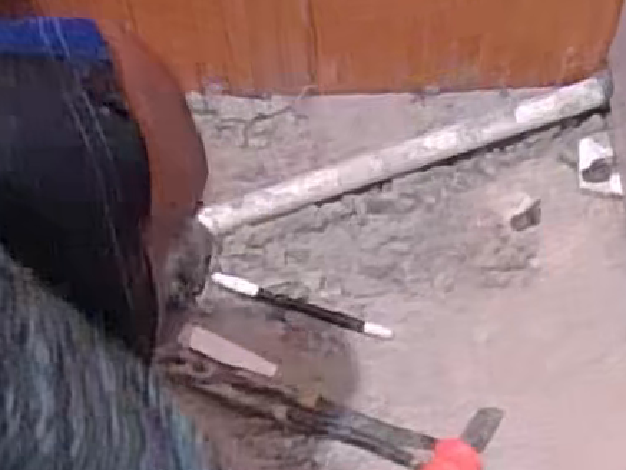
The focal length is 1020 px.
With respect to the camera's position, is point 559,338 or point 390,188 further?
point 390,188

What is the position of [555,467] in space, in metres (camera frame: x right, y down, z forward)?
(0.177, 0.170, 0.742)

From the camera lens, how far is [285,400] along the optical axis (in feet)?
2.541

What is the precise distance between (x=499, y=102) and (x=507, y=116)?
0.092 ft

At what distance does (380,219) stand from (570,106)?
204 millimetres

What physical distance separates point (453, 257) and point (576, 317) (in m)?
0.112

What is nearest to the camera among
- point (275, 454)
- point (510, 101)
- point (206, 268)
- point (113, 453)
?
point (113, 453)

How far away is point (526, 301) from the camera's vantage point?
825 millimetres

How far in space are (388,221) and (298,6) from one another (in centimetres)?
20.4

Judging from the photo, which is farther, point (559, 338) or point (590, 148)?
point (590, 148)

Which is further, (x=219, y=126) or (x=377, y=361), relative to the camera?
(x=219, y=126)

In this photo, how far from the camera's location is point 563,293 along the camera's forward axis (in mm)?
823

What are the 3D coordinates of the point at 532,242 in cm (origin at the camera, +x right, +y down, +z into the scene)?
(18.0, 0.7, 84.6)

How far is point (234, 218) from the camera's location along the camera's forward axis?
86.0cm

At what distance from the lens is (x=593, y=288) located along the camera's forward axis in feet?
2.690

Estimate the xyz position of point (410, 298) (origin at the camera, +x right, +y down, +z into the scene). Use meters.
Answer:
(0.080, 0.052, 0.836)

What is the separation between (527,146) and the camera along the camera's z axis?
36.78 inches

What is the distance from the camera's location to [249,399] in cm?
77.5

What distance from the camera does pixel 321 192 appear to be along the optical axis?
2.867 ft

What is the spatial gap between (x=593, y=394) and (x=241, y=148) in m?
0.380

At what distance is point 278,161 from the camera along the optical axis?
0.933m

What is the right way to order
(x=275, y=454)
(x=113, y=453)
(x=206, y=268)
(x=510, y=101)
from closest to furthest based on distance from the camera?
(x=113, y=453) < (x=275, y=454) < (x=206, y=268) < (x=510, y=101)
